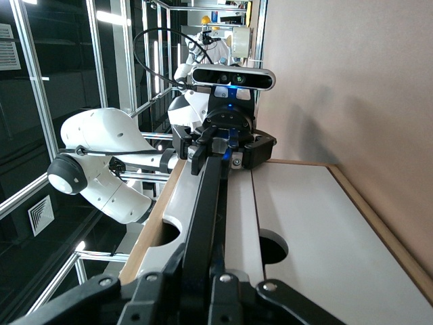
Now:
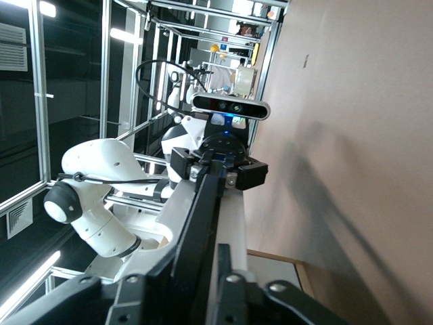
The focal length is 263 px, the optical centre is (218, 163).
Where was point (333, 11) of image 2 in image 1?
out of view
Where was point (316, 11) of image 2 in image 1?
out of view
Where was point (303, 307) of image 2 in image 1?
on the gripper
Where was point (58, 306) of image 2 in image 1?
on the gripper
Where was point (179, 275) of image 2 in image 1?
on the gripper
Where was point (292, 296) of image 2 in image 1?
on the gripper
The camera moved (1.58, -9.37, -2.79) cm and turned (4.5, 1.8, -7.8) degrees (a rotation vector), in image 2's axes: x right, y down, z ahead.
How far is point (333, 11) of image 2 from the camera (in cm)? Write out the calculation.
Same point in image 1: out of view, so can't triangulate
Depth: about 47.4 cm
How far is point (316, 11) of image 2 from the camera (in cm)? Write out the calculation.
Same point in image 1: out of view, so can't triangulate
Depth: about 60.3 cm
